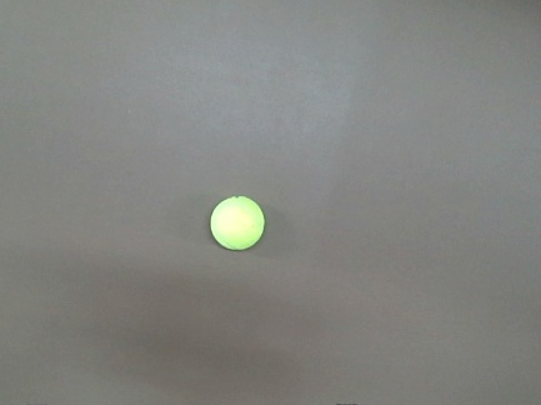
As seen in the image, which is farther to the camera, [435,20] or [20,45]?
[435,20]

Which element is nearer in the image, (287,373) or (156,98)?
(156,98)

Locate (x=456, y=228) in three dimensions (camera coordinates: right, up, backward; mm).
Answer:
(241, -34, -654)

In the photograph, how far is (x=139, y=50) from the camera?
59.8cm

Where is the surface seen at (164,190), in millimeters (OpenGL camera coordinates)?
(-137, 15, -616)

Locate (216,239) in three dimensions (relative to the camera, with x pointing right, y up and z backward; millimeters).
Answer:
(-67, -46, -593)

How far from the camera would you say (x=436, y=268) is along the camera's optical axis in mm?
656

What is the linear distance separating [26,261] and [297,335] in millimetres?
374

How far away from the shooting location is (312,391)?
65.7 cm

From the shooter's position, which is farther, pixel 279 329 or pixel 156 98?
pixel 279 329

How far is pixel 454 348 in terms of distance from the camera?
66.8cm

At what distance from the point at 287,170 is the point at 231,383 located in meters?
0.30

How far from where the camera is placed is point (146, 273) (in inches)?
24.53

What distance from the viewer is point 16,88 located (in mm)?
588

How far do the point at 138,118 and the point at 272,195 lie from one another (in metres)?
0.20

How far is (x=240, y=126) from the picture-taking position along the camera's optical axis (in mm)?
617

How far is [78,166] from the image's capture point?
23.74 inches

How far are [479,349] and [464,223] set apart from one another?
6.92 inches

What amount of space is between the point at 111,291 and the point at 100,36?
1.064 feet

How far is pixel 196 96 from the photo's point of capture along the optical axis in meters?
0.61

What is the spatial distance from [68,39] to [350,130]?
1.214ft
